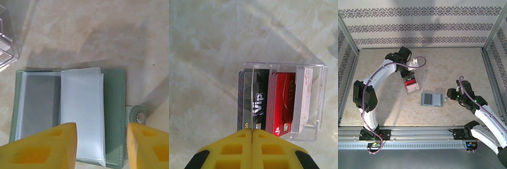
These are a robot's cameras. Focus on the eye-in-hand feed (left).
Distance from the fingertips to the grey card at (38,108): one hundred eighty-one millimetres.
